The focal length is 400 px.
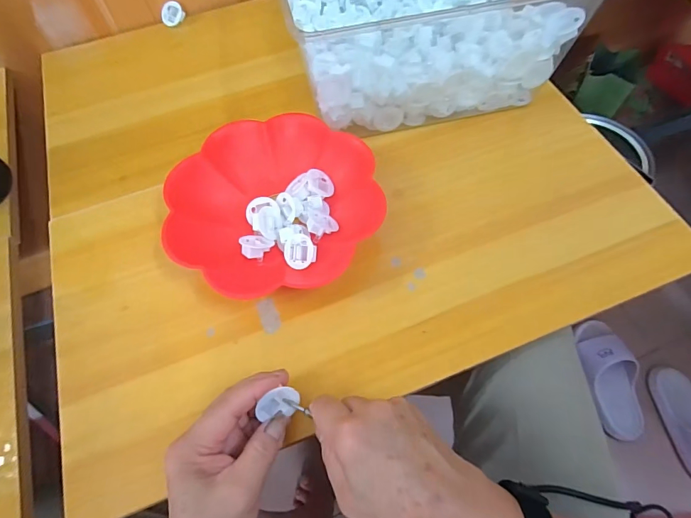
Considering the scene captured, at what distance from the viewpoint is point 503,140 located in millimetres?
456

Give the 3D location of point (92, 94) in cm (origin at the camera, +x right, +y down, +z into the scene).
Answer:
(-32.9, -21.4, 51.9)

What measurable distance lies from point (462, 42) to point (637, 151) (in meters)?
0.360

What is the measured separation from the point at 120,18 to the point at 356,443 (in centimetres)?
63.3

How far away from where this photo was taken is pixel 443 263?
382mm

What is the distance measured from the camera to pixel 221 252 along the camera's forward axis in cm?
37.2

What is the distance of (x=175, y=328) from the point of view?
36.1cm

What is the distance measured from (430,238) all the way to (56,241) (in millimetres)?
377

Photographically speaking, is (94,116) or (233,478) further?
(94,116)

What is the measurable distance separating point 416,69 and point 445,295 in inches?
9.16

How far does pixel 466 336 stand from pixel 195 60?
48.9 cm

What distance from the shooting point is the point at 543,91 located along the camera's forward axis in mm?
471

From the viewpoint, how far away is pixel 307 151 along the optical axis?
42.0 cm

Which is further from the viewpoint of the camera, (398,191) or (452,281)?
(398,191)

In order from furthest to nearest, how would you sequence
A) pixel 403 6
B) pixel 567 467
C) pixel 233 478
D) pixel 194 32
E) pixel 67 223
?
1. pixel 194 32
2. pixel 403 6
3. pixel 67 223
4. pixel 567 467
5. pixel 233 478

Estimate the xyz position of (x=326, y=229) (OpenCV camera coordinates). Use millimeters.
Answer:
(-19, -28, 388)

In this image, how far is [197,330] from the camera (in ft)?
1.176

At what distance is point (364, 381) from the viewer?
33.9 centimetres

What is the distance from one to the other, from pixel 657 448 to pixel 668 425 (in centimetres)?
4.8

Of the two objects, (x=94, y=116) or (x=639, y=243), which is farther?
(x=94, y=116)

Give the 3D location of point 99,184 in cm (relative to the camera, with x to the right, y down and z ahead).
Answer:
(-27.0, -8.2, 43.9)

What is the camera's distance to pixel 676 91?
112.2cm

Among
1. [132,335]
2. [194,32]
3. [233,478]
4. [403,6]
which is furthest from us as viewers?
[194,32]
